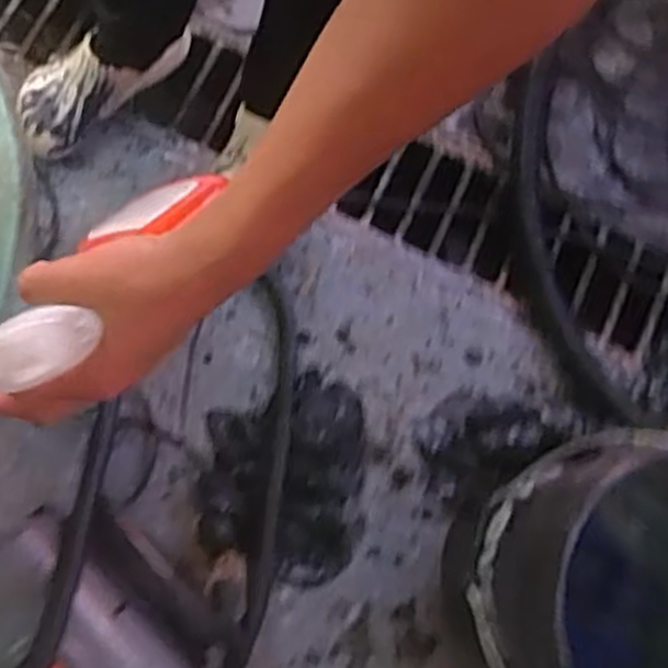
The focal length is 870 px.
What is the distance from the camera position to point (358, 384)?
4.079 feet

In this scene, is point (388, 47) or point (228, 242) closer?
point (388, 47)

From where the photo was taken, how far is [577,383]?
4.195ft

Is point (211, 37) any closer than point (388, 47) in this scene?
No

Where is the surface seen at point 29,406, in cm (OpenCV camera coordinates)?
(-16.9, 4.0, 46.8)

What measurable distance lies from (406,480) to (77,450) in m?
0.443

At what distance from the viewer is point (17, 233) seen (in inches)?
30.30

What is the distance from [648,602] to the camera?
3.568ft

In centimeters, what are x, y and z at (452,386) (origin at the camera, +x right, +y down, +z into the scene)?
(15.5, 6.6, 126.5)

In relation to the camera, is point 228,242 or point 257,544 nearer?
point 228,242

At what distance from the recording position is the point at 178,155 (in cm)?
125.9

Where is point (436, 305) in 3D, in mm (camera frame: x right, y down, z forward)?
(139, -46, 1298)

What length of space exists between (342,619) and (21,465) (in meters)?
0.462

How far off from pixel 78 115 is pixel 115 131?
7.4cm

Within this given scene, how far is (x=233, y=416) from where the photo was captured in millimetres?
1199

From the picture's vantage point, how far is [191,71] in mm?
1300

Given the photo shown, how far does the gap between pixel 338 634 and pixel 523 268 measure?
562mm

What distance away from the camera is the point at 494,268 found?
1317 mm

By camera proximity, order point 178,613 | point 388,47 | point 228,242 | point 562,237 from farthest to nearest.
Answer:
point 562,237
point 178,613
point 228,242
point 388,47

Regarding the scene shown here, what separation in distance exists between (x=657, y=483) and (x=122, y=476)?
0.651m

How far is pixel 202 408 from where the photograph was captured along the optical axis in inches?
47.07

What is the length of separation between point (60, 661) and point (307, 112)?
0.660 meters

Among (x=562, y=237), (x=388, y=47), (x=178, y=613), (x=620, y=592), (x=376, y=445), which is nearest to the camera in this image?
(x=388, y=47)
